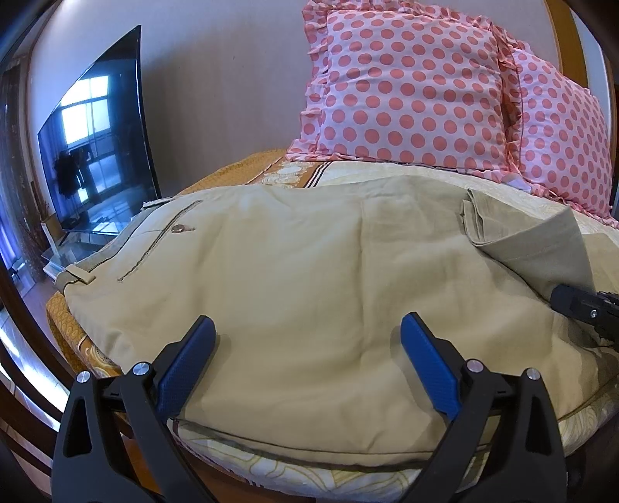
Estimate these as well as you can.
<question>Give the depth of the spot at 244,343 relative to the camera. In inches, please. Return JSON.</question>
<answer>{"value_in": 3.9}</answer>
<question>From the camera, how far is the bed located at 279,174? In inches, please. Return JSON.</question>
<answer>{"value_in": 14.8}</answer>
<question>How far does the camera sit from the spot at 215,212? In inches, please. Return JSON.</question>
<answer>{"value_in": 8.0}</answer>
